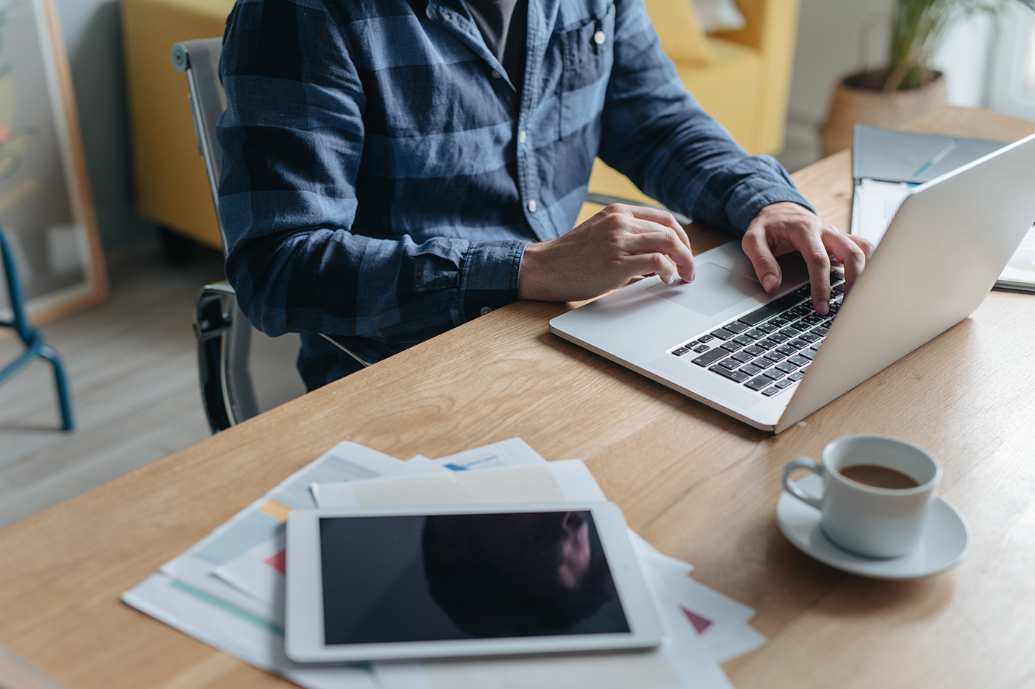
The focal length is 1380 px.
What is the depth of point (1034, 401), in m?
1.197
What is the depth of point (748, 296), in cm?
135.4
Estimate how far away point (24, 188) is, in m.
2.691
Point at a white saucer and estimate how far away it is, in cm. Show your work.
Position in the image: (907, 567)
Endpoints: (776, 521), (967, 552)
Span in pixels = √((967 - 776)² + (552 - 521)²) = 193 px
Physical span ≈ 14.1 cm
Depth = focal length × physical span / span in pixels = 1380 × 14.1 / 193 = 100.8 cm
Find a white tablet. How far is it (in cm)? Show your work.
Position in the image: (462, 583)
Endpoints: (287, 583), (642, 580)
Span in pixels = √((642 - 287)² + (583 - 580)²) = 355 px
Physical span ≈ 24.8 cm
Depth = focal length × physical span / span in pixels = 1380 × 24.8 / 355 = 96.4 cm
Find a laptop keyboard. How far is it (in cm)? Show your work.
Position in the image: (767, 340)
Endpoints: (698, 365), (840, 309)
Span in pixels = √((840 - 698)² + (365 - 309)²) = 153 px
Physical span ≈ 13.8 cm
Depth = focal length × physical span / span in pixels = 1380 × 13.8 / 153 = 124.5 cm
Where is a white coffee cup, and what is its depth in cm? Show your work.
Position in the image: (871, 503)
Endpoints: (784, 470), (926, 511)
Span in pixels = √((926 - 784)² + (511 - 470)²) = 148 px
Physical span ≈ 10.7 cm
Depth = focal length × physical span / span in pixels = 1380 × 10.7 / 148 = 99.8 cm
